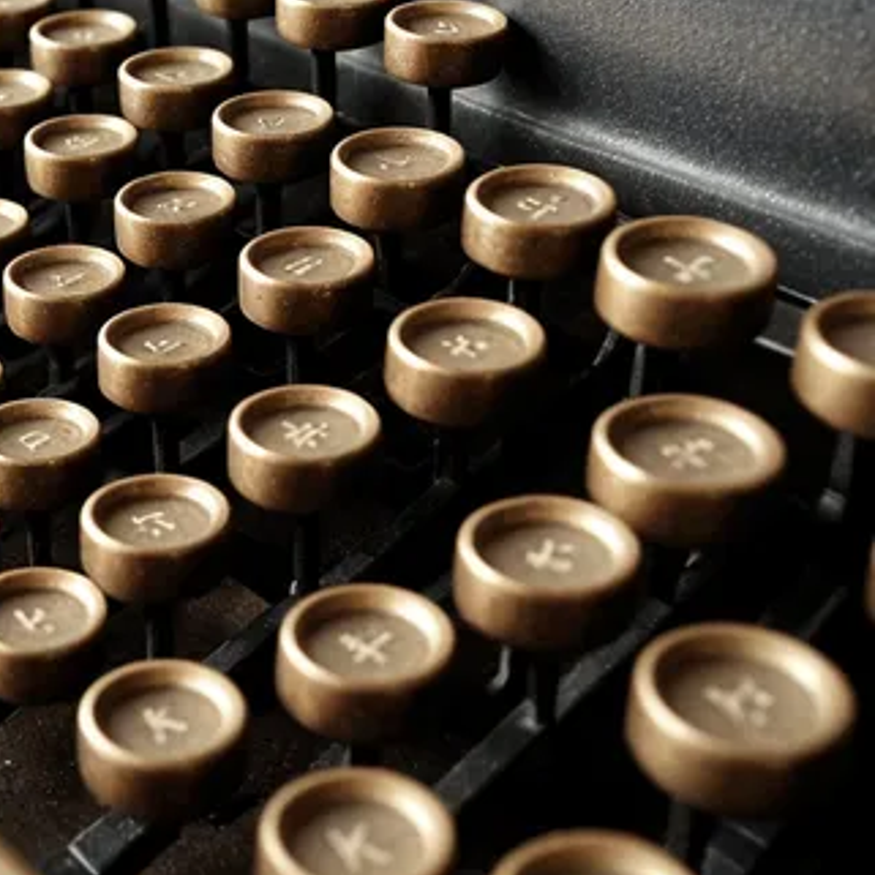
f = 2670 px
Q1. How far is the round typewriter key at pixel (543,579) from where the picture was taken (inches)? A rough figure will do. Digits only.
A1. 8

